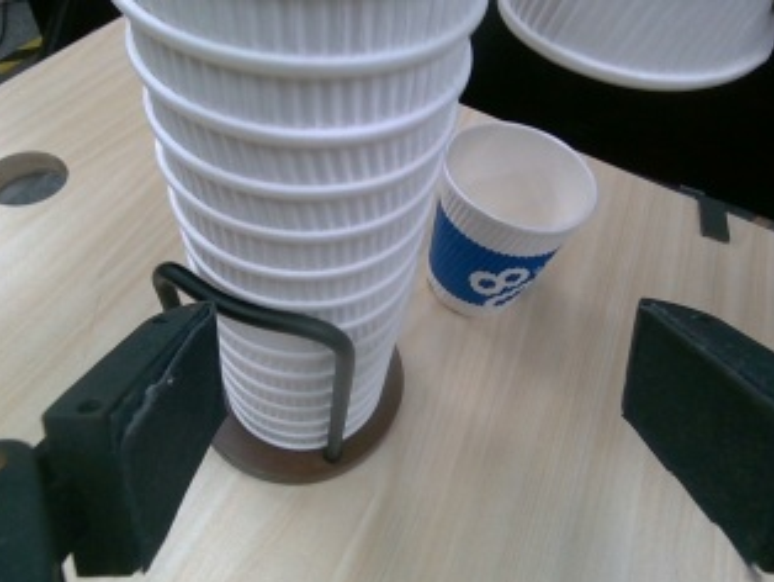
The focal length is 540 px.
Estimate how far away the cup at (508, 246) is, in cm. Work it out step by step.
Physical size ≈ 10.3 cm
Edges: (497, 312), (529, 130)
Size in the image = √((529 − 497)² + (312 − 130)²) = 185 px
Distance from the camera = focal length × physical size / size in the image = 540 × 10.3 / 185 = 30.1 cm
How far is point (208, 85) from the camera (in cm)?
10.1
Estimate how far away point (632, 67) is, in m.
0.136
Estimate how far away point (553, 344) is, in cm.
32.0
